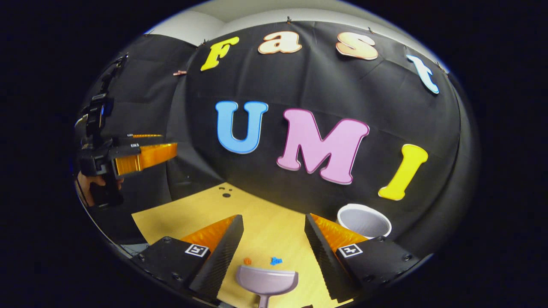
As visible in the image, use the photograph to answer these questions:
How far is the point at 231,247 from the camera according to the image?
0.299ft

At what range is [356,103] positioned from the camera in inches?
16.55

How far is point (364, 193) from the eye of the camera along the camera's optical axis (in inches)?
19.59

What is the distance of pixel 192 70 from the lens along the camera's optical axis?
2.368 feet

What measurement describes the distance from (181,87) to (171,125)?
355 mm

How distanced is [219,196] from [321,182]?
23.49 inches

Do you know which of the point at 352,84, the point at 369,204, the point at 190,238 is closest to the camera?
the point at 190,238

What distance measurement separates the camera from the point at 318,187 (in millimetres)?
600

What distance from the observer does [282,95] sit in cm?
54.8

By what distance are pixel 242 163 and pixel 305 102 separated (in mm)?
497

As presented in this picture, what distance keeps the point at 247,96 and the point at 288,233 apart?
0.786m

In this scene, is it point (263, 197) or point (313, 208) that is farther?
point (263, 197)

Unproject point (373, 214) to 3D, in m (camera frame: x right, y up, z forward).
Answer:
(0.399, -0.261, 0.402)

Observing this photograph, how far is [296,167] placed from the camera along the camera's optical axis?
0.618 m

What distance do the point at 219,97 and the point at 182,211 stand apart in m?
0.746

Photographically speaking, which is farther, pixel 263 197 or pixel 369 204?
pixel 263 197

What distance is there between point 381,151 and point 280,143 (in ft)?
1.459

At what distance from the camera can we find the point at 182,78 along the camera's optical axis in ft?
2.364

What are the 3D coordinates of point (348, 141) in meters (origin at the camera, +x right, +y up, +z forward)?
(0.288, 0.071, 0.479)

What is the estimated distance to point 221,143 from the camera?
77.4 cm

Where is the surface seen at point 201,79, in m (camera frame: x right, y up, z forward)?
(-0.524, 0.633, 0.722)

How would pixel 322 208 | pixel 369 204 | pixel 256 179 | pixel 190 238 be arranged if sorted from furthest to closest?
pixel 256 179 → pixel 322 208 → pixel 369 204 → pixel 190 238

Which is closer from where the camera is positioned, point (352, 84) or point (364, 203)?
point (352, 84)
